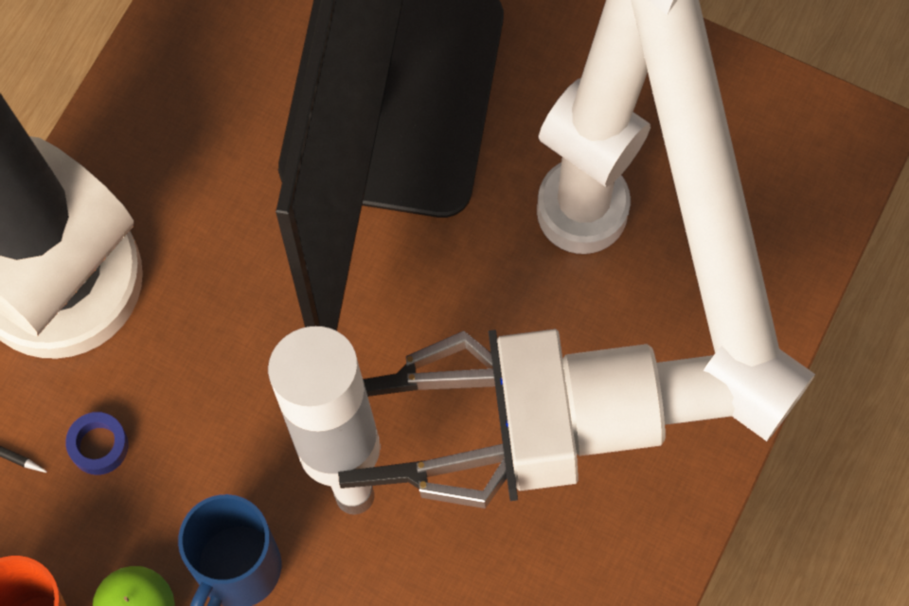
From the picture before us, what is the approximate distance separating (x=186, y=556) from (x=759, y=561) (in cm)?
105.9

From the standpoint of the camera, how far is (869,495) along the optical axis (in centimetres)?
241.0

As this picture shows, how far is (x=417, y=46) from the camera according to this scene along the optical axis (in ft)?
5.701

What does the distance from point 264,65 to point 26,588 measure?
503 mm

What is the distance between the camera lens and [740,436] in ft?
5.358

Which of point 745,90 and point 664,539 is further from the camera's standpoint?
point 745,90

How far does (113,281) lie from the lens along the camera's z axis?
5.390ft

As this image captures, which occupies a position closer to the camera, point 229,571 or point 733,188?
point 733,188

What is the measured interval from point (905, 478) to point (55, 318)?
1199 mm

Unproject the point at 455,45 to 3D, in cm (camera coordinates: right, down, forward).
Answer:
(0.1, -22.7, 173.8)

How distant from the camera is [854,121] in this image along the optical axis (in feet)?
5.654

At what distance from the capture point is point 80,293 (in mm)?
1625

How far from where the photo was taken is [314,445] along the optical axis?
136.9 centimetres

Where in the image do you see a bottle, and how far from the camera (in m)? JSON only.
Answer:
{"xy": [326, 409], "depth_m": 1.318}

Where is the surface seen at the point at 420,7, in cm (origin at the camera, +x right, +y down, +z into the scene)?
(-3.0, -26.3, 175.0)

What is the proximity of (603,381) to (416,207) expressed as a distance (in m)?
0.357

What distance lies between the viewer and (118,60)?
5.729 ft

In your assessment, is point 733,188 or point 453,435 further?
point 453,435
